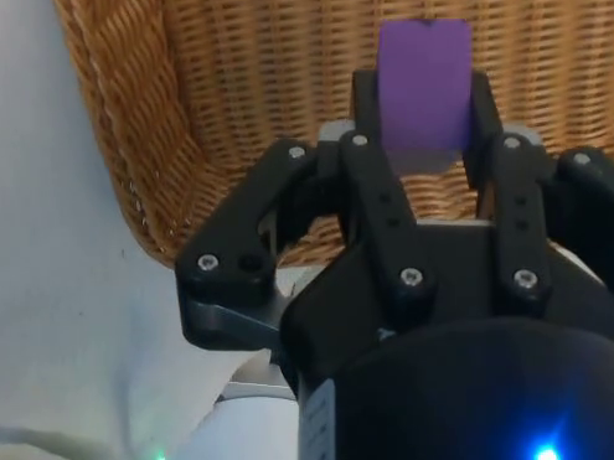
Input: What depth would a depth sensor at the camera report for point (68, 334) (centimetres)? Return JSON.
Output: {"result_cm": 51.5}
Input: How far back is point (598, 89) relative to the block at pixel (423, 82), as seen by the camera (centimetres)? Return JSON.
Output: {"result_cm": 18.2}
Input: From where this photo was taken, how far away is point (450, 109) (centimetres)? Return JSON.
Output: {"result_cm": 20.4}
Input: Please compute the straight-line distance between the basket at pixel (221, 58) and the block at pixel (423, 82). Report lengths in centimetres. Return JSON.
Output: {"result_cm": 19.2}
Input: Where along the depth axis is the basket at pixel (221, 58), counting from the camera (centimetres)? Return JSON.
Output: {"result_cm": 37.5}
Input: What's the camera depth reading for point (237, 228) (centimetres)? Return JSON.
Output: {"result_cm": 16.0}
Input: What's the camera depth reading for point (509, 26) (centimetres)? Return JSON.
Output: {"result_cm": 36.5}
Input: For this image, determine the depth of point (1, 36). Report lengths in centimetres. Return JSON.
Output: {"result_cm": 38.1}
